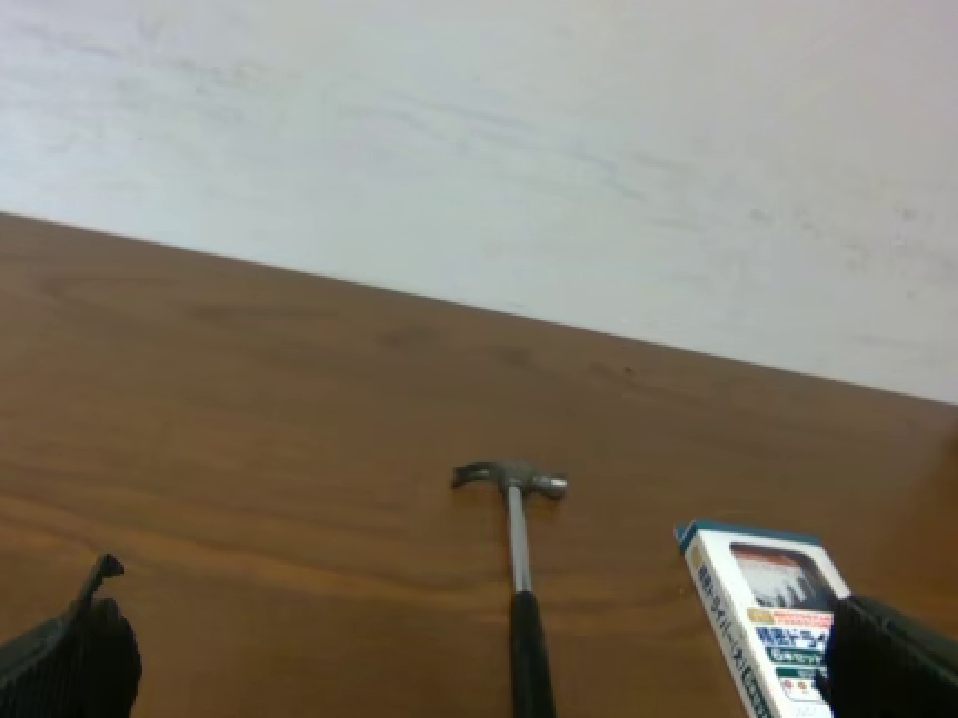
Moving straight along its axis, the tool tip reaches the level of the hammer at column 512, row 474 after 28.4 centimeters.
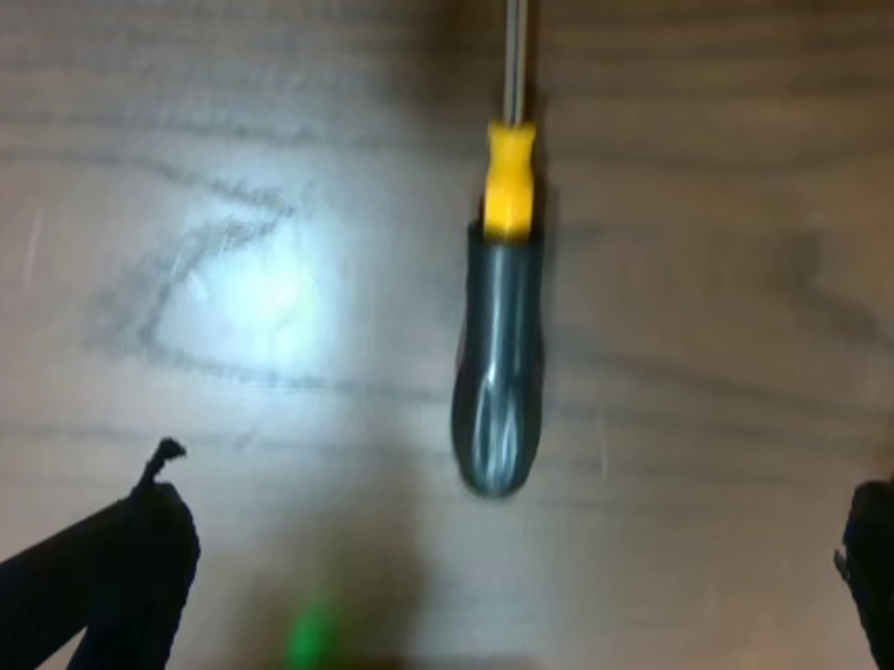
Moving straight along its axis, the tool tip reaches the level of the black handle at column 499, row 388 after 6.8 centimeters.
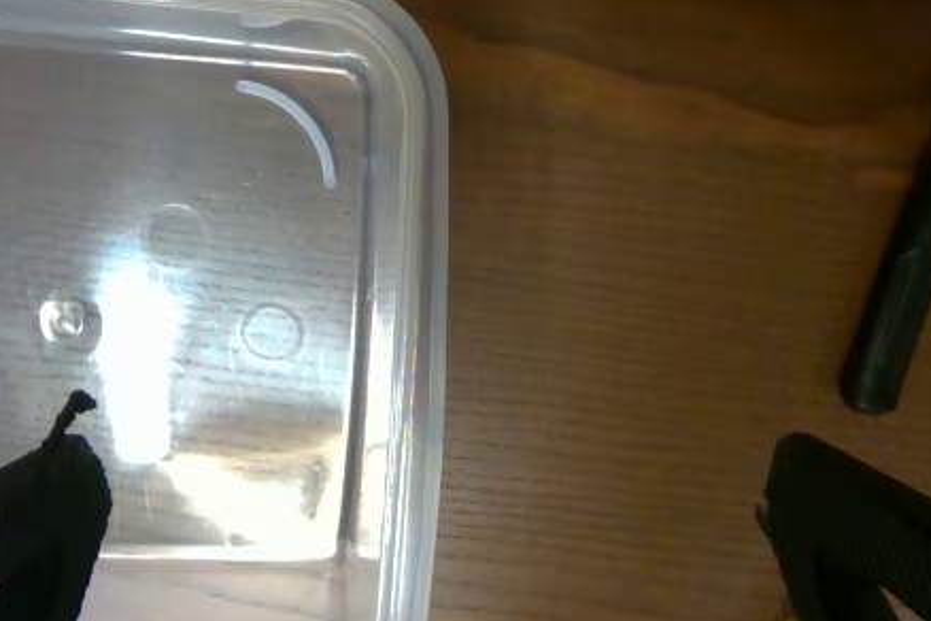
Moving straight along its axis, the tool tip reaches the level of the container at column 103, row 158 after 11.4 centimeters.
